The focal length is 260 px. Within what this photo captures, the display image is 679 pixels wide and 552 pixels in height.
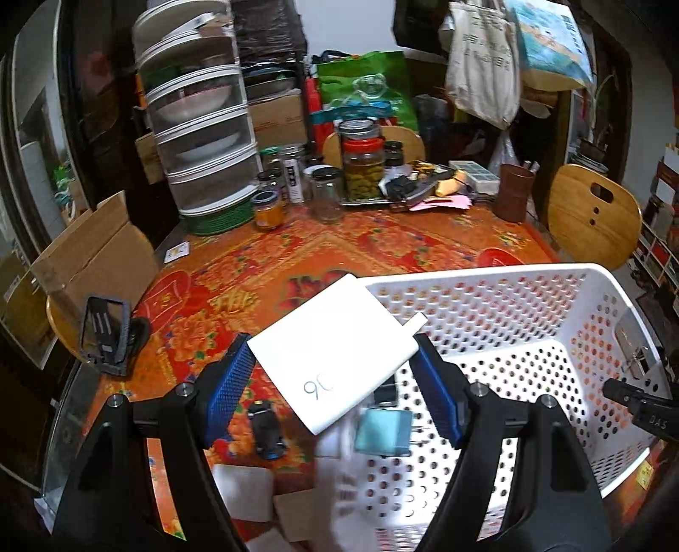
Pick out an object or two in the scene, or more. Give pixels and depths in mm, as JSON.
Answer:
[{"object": "small blue box", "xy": [384, 432], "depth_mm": 188}, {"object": "white charger", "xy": [335, 356], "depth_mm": 99}]

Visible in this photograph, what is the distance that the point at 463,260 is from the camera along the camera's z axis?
1.336 feet

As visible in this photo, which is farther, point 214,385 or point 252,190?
point 252,190

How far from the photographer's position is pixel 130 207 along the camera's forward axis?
86.4 cm

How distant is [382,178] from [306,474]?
0.565m

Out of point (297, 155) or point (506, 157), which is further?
point (506, 157)

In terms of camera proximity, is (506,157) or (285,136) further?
(285,136)

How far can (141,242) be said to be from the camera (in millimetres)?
444

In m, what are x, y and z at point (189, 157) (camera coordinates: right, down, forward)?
(-0.324, -0.248, 0.490)

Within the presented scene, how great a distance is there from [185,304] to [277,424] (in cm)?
29.2

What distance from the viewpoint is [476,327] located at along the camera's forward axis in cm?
23.6

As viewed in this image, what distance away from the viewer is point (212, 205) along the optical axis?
559 mm

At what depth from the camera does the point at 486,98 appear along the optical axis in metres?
0.556

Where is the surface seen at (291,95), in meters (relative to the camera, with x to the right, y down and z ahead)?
(-0.145, -0.620, 0.787)

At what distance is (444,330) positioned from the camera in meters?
0.241

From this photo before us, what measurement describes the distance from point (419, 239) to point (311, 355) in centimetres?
41.9

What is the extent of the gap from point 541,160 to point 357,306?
105.7 centimetres

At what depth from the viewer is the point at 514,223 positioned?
1.560 feet
